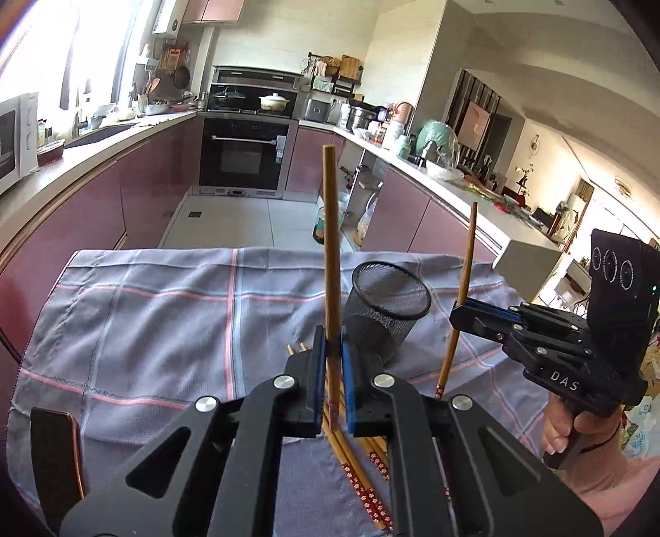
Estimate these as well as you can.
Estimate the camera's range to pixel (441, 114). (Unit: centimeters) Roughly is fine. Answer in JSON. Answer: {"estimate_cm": 151}
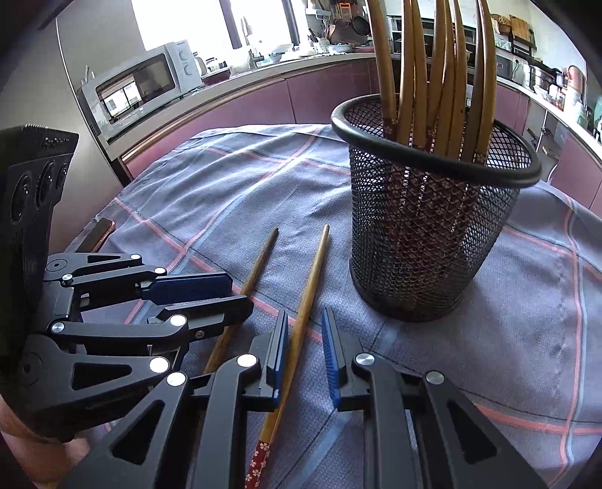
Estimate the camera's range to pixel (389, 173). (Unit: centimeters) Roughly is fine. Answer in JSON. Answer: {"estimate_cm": 6}
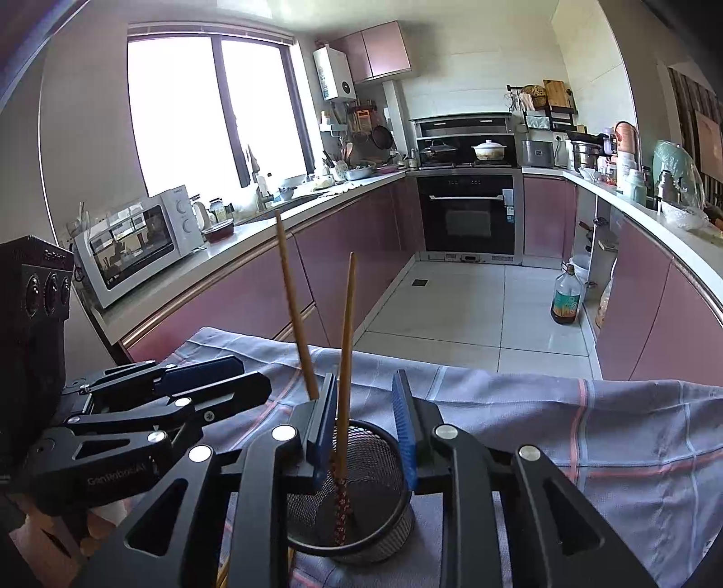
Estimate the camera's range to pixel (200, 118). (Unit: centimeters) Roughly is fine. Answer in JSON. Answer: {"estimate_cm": 109}
